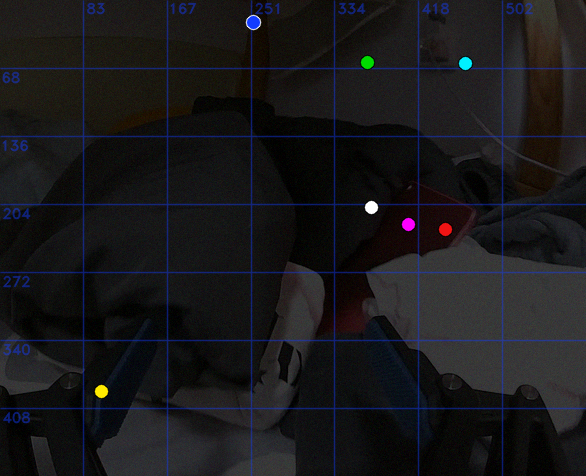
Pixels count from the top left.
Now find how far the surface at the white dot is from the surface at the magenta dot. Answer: 6.8 cm.
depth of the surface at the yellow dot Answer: 6.0 cm.
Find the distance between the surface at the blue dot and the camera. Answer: 99.1 cm.
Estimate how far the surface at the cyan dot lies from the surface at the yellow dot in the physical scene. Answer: 74.7 cm.
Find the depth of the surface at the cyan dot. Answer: 50.0 cm.
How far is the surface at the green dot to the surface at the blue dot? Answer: 59.6 cm.
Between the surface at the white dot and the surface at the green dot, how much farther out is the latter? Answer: 31.3 cm.
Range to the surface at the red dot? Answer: 28.0 cm.
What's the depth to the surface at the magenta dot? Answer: 35.0 cm.
